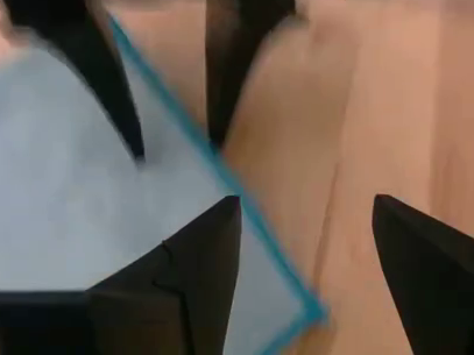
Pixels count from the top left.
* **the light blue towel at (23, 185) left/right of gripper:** left
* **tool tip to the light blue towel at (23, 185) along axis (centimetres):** 6
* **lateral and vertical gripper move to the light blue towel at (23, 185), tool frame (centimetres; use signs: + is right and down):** [-13, 2]
